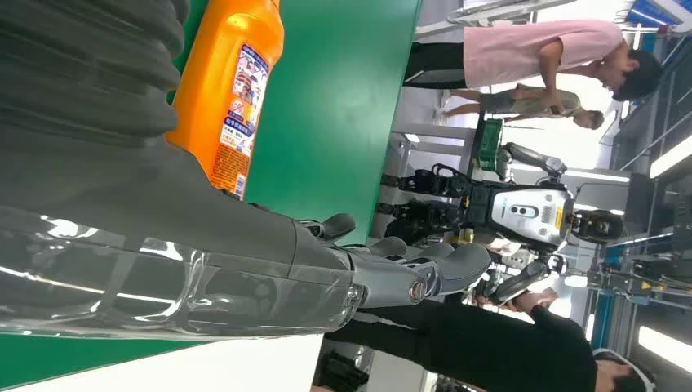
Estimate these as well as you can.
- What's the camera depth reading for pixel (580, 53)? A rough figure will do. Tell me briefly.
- Around 5 feet.
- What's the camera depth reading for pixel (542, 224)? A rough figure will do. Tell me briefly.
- Around 5 feet.
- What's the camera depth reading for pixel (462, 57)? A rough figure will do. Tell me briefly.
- Around 6 feet.
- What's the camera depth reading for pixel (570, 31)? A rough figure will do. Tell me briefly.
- Around 5 feet.
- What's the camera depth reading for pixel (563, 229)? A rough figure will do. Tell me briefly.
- Around 5 feet.
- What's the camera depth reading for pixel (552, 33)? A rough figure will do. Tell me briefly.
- Around 5 feet.
